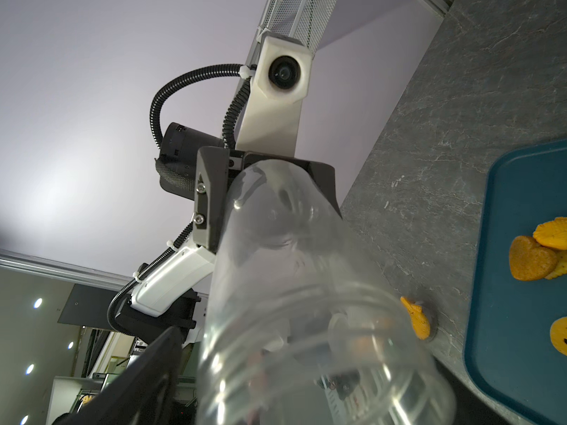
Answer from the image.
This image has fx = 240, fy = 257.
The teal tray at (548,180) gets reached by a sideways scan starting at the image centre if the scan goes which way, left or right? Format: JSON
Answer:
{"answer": "right"}
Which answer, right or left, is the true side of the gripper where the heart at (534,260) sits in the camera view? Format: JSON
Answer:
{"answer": "right"}
